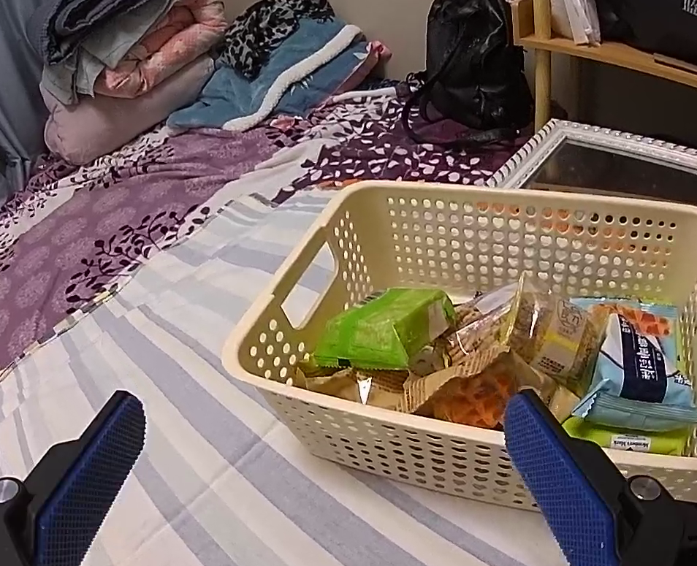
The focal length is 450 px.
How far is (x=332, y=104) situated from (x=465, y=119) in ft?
1.272

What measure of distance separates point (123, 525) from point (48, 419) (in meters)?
0.185

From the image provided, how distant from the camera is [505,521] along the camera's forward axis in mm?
225

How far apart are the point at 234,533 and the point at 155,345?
0.236 m

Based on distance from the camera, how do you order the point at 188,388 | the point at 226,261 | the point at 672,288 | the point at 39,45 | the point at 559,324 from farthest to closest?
the point at 39,45
the point at 226,261
the point at 188,388
the point at 672,288
the point at 559,324

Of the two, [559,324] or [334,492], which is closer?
[559,324]

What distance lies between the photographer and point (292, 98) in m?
1.058

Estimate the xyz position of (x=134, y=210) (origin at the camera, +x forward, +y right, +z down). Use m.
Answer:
(0.858, -0.448, -0.150)

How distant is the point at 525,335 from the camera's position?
231 millimetres

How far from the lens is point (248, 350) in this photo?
24.7 cm

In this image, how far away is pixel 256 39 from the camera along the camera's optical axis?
107.8cm

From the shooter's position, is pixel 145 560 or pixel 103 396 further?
pixel 103 396

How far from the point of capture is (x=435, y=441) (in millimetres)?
201

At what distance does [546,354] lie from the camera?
0.725ft

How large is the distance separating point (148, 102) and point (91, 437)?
1.308 meters

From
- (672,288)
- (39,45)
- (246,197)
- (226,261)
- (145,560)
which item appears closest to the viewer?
(145,560)

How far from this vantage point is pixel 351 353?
0.263 meters

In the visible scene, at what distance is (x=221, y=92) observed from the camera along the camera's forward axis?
3.887 ft

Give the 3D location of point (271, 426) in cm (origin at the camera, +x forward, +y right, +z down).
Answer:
(31.6, -5.6, 10.6)

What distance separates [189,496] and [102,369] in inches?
8.36

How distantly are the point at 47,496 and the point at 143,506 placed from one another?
267 millimetres

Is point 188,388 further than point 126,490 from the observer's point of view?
Yes

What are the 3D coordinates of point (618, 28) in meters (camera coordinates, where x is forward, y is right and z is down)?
(0.537, 0.440, -0.398)
